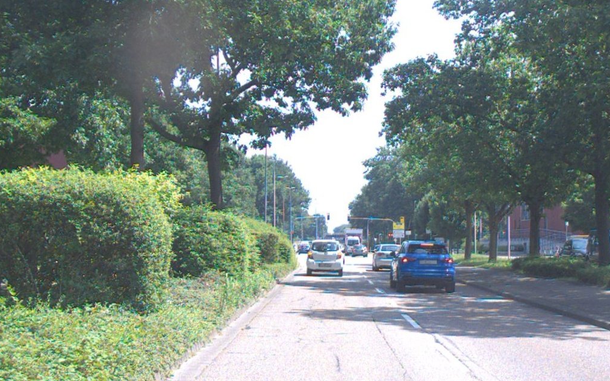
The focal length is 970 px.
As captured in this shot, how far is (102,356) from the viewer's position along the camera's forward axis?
8745mm

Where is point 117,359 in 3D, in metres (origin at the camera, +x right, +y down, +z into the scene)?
(-1.67, 1.43, 8.67)

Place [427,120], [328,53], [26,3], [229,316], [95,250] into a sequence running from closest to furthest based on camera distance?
[95,250], [229,316], [26,3], [328,53], [427,120]

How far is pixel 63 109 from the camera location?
44.9 metres

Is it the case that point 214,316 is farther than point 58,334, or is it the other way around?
point 214,316

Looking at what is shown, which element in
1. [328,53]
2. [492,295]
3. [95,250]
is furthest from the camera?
[328,53]

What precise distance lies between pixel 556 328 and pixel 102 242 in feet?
30.2

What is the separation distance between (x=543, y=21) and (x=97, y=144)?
32163mm

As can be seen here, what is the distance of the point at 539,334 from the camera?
16.7 m

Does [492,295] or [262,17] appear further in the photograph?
[492,295]

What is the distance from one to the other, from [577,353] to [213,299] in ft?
22.9

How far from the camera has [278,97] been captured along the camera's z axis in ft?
129

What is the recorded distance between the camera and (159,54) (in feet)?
63.0

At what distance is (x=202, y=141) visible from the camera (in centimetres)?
3298

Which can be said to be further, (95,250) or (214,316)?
(214,316)

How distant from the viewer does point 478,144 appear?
42.8 meters

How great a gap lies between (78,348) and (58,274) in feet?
17.2

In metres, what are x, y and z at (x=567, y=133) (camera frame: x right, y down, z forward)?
(8.56, -1.77, 31.60)

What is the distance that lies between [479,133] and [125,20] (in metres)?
24.1

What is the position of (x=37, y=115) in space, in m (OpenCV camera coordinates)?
(-12.35, -3.28, 45.54)

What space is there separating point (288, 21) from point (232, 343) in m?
10.3

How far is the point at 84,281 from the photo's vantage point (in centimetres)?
1250

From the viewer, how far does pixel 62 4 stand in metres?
18.9
